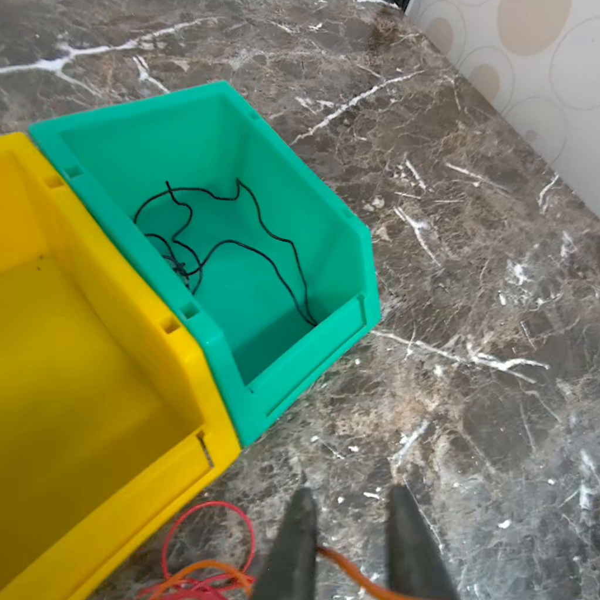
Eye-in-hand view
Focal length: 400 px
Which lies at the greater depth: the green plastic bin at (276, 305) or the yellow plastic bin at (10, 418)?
the green plastic bin
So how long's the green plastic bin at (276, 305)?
~18.2 centimetres
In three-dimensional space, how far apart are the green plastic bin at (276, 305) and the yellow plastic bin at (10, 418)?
~15.3 centimetres
